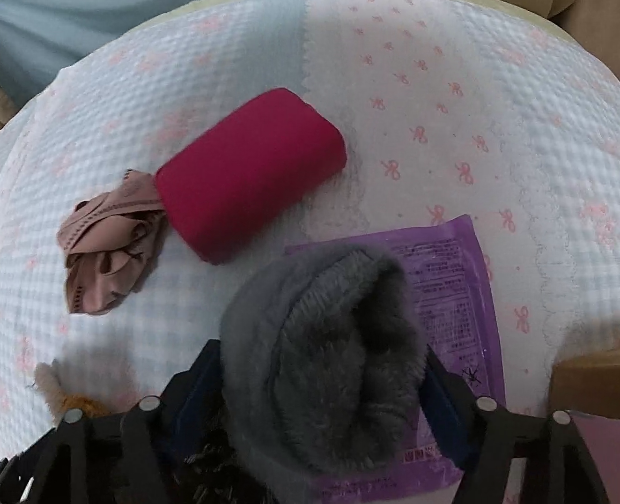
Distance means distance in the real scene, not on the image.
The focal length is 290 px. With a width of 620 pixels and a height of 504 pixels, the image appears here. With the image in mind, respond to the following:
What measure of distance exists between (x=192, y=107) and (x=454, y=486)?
315mm

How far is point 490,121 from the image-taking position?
165 millimetres

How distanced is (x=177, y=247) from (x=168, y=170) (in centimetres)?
4.8

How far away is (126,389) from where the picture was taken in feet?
0.450

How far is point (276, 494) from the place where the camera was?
0.362 ft

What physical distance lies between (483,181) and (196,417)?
0.187 metres

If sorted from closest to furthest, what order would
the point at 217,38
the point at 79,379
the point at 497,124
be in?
the point at 79,379, the point at 497,124, the point at 217,38

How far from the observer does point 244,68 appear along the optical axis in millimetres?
210

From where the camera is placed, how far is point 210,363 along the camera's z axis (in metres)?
0.090

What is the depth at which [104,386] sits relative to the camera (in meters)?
0.138

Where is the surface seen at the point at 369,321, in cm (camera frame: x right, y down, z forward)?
(2.0, 2.3, 9.4)

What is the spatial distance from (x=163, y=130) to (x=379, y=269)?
0.669ft

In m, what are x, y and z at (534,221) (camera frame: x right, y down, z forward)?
(0.139, -0.021, 0.139)

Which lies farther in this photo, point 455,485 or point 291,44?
point 291,44

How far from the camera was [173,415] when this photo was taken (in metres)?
0.063

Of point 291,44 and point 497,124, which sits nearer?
point 497,124

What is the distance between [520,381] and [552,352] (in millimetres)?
30

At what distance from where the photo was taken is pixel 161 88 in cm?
22.0

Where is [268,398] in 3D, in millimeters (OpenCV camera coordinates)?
(-13, 46, 82)

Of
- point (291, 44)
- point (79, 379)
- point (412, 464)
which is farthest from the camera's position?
point (291, 44)

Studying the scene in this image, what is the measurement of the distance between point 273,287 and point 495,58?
0.292m

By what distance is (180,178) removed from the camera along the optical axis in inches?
5.26

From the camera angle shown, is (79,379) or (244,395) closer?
(244,395)
